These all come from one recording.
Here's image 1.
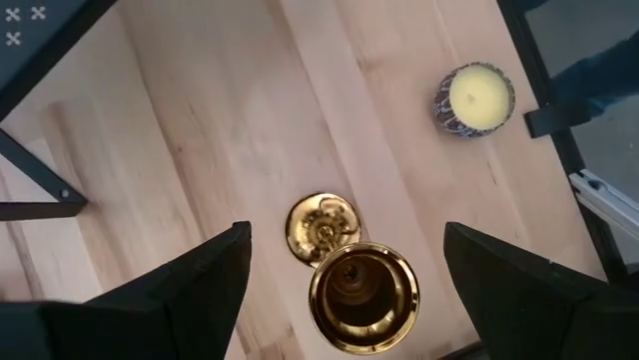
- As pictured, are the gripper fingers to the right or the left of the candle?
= left
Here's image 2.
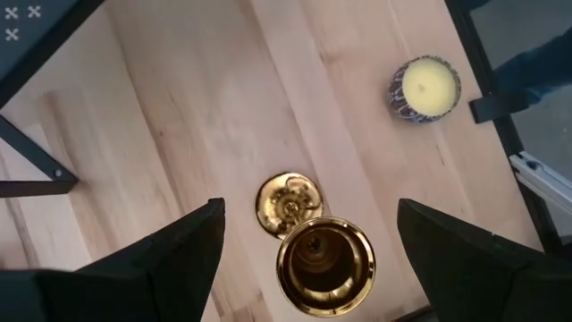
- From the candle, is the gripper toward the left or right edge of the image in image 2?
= left
